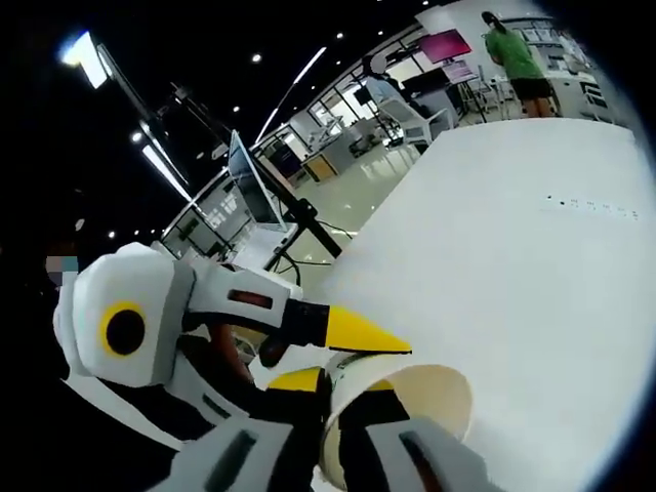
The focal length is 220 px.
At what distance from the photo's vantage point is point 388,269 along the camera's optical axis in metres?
0.416

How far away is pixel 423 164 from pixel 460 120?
3189mm

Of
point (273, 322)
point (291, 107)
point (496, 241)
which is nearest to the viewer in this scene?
point (273, 322)

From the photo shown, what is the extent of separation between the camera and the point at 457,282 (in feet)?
0.945

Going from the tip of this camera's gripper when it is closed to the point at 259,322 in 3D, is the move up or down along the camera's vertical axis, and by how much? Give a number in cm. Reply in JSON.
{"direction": "up", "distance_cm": 2.3}

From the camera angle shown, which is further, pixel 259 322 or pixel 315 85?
pixel 315 85

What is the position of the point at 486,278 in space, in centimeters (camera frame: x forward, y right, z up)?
(25.6, 23.2, -2.5)

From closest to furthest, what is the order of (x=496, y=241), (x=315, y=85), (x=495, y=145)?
1. (x=496, y=241)
2. (x=495, y=145)
3. (x=315, y=85)

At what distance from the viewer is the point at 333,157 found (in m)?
4.117

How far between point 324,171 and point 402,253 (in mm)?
4419

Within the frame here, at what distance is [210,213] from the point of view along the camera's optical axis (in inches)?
192.80

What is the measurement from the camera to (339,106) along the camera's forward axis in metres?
4.451

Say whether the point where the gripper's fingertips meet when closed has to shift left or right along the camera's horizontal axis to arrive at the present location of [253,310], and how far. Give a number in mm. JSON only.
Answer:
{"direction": "left", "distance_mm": 52}

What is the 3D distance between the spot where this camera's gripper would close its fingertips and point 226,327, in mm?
93

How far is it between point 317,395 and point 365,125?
537.2cm

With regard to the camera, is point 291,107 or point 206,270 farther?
point 291,107

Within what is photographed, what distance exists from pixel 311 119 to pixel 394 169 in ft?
12.175

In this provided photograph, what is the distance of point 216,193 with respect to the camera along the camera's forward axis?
4.858 m

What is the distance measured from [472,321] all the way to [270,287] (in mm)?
260

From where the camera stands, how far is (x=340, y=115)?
4.621 meters

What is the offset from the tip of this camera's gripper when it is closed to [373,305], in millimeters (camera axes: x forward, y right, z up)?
(245, 68, -24)

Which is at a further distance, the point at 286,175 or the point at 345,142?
the point at 286,175

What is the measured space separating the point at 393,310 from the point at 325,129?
5070 millimetres

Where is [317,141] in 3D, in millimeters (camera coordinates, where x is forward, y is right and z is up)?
(4427, -281, 2769)

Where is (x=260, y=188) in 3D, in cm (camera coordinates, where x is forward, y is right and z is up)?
(40.3, -13.9, 14.9)

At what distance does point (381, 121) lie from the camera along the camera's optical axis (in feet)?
12.082

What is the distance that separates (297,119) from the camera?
16.232 feet
